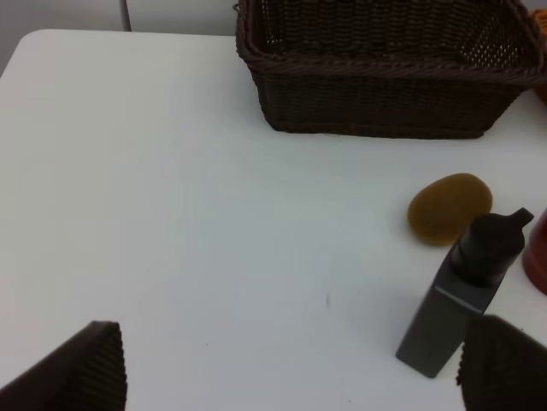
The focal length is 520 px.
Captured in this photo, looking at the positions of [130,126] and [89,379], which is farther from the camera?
[130,126]

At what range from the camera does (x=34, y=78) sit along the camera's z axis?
659 mm

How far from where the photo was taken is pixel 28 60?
0.683m

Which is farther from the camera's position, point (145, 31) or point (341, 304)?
point (145, 31)

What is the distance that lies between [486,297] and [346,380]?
0.475 feet

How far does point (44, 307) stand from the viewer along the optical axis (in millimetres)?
450

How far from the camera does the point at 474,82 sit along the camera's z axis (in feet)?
1.730

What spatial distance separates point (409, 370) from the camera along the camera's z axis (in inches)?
16.87

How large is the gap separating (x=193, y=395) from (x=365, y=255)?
0.205 metres

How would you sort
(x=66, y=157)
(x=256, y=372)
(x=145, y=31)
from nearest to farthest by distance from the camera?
(x=256, y=372), (x=66, y=157), (x=145, y=31)

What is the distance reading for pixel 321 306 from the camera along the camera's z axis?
46.4 centimetres

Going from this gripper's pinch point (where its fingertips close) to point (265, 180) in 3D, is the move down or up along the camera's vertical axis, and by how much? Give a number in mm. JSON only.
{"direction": "up", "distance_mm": 61}

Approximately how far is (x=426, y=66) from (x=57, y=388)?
0.487 meters

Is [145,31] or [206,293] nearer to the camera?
[206,293]

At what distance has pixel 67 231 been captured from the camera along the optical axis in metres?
0.506

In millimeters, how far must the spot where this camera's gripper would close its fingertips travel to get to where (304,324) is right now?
335

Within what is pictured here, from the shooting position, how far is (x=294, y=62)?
0.502m

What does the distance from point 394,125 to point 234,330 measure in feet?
1.008

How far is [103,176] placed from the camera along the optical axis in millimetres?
556

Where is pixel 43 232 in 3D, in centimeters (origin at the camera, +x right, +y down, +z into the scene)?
(-22.6, 2.3, 50.4)

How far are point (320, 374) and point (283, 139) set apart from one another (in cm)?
28.7

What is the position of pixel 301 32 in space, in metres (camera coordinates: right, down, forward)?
(0.031, -0.240, 0.708)

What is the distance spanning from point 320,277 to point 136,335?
170mm

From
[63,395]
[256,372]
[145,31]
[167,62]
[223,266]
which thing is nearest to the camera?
[63,395]

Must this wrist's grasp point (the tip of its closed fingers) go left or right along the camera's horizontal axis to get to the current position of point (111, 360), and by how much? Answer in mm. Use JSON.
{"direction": "left", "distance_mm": 40}

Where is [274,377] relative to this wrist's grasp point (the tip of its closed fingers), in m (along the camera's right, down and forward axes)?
(-0.006, 0.105, 0.295)

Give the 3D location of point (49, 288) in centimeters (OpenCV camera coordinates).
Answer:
(-20.2, 7.0, 46.3)
